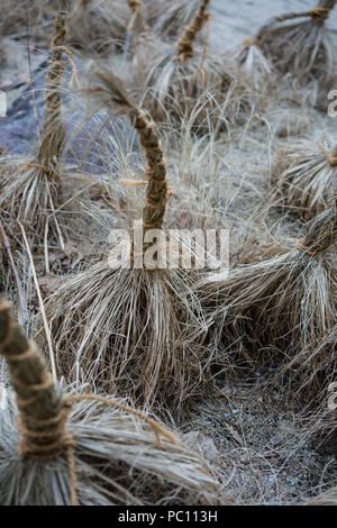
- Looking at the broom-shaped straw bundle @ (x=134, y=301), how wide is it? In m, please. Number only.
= 0.40
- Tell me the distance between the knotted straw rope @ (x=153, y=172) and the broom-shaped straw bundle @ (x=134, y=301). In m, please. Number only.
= 0.43
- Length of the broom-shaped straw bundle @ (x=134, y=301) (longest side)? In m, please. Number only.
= 0.85
